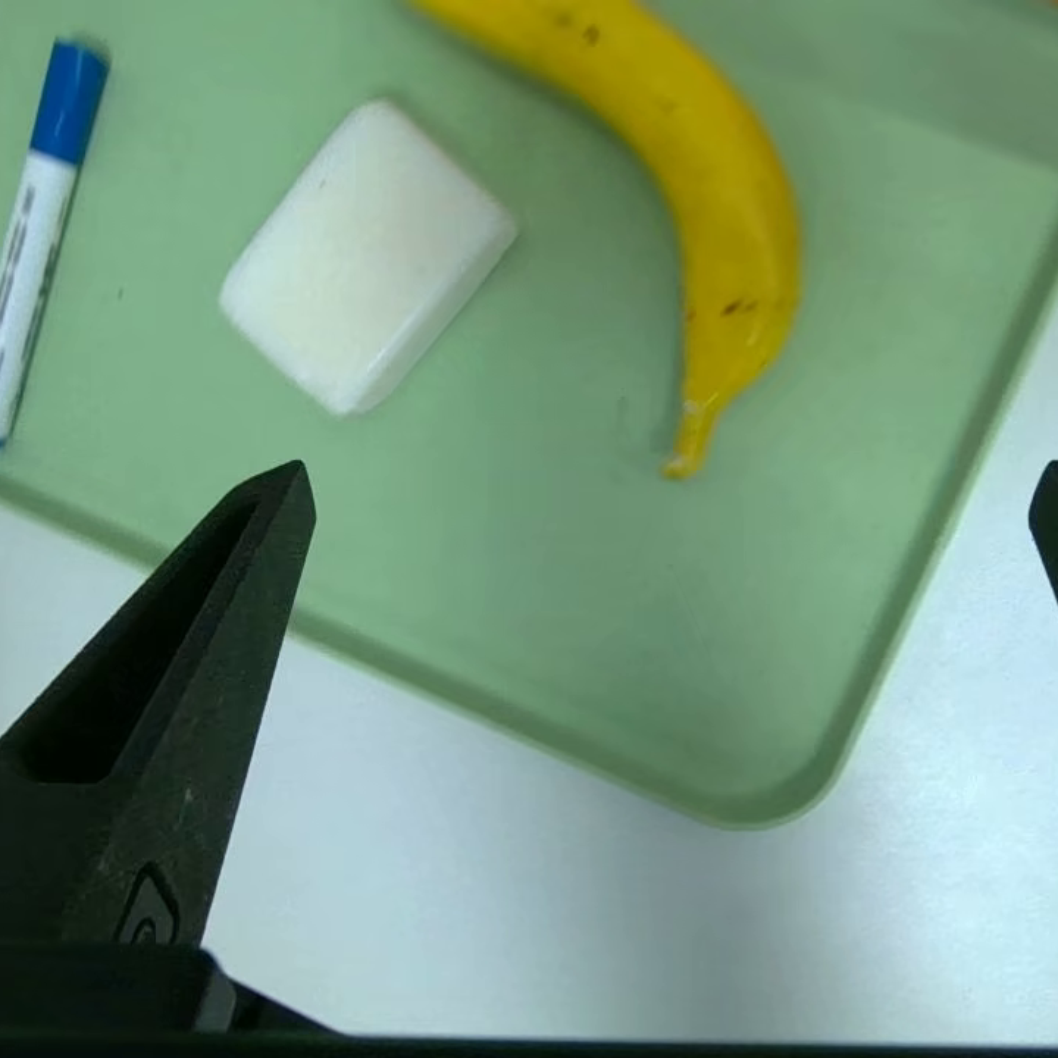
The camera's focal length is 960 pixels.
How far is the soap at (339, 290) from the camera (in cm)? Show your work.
Physical size ~ 8.4 cm
Endpoints: (276, 368), (448, 157)
Size in the image = sqrt((448 - 276)**2 + (368 - 157)**2) = 272 px
Depth = focal length * physical size / size in the image = 960 * 8.4 / 272 = 29.6 cm
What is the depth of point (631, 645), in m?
0.318
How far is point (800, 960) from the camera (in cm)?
32.1
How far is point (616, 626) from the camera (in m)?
0.318
